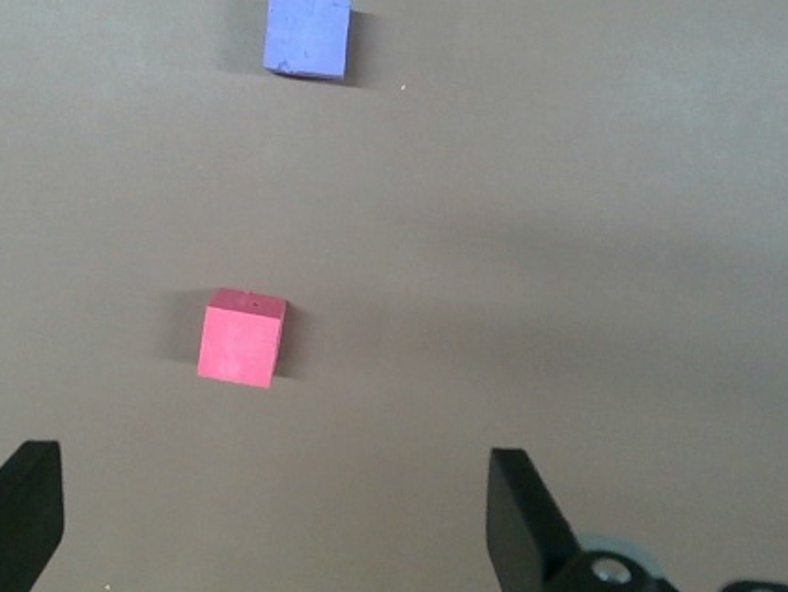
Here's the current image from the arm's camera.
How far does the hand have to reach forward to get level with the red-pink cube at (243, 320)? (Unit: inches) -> About 16 in.
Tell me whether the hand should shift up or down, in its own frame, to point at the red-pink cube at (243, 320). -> Down.
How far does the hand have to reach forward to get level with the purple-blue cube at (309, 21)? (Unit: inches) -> About 15 in.
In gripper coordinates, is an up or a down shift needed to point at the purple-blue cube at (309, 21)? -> Up.
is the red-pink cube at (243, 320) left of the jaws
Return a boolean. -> True
